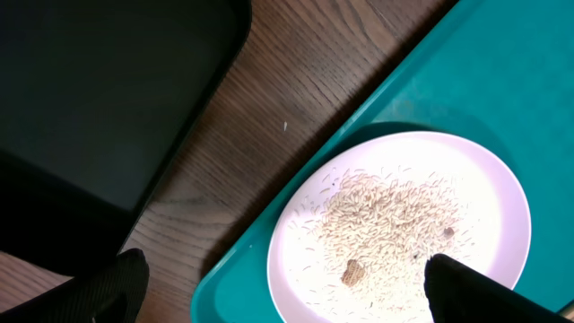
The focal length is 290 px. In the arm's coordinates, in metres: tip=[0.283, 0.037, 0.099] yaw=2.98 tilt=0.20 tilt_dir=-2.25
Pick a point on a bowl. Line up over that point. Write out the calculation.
Bowl: at (417, 153)
Spot straight below the gripper: (272, 167)
Offset right in the image ≈ 0.094 m
Offset up in the image ≈ 0.012 m
Image right, in the arm's axes = (cos(yaw), sin(yaw)) = (cos(2.98), sin(2.98)) = (-0.987, 0.161)
Image up, in the arm's axes = (-sin(yaw), cos(yaw)) = (-0.161, -0.987)
Move = offset right * image right + offset up * image up = 0.094 * (-0.987, 0.161) + 0.012 * (-0.161, -0.987) = (-0.095, 0.003) m
Target = tip + move = (0.283, 0.037) + (-0.095, 0.003) = (0.188, 0.040) m
Length of the move = sqrt((-0.095)^2 + 0.003^2) = 0.095 m
Lined up already (within 0.02 m)? 0.095 >= 0.02, so no
